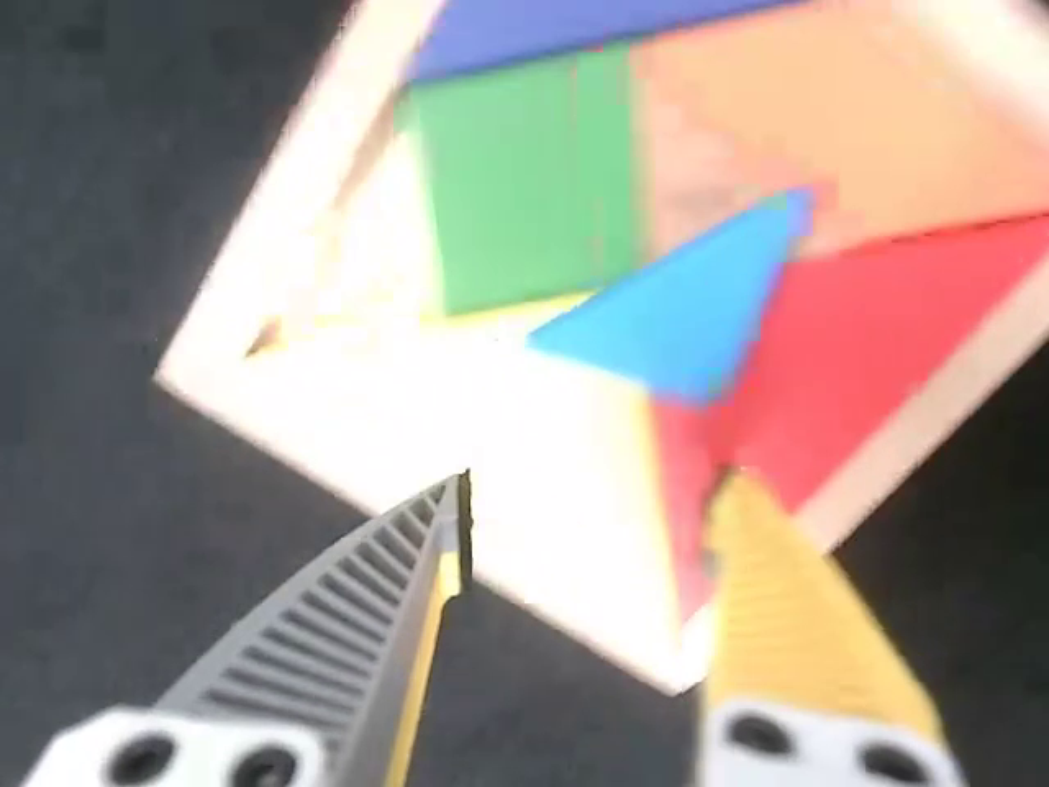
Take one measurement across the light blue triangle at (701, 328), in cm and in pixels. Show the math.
True size ≈ 2.5 cm
Opposite edges: (661, 258), (732, 381)
Size in pixels = √((732 − 661)² + (381 − 258)²) = 142 px
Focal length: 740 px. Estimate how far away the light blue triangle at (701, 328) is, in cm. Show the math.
Depth = focal length × true size ÷ size in pixels = 740 × 2.5 ÷ 142 = 13.0 cm
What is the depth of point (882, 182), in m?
0.117
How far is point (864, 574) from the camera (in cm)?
14.7
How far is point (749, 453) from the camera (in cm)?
13.3
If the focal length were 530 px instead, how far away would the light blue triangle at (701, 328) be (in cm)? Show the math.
Depth = focal length × true size ÷ size in pixels = 530 × 2.5 ÷ 142 = 9.3 cm
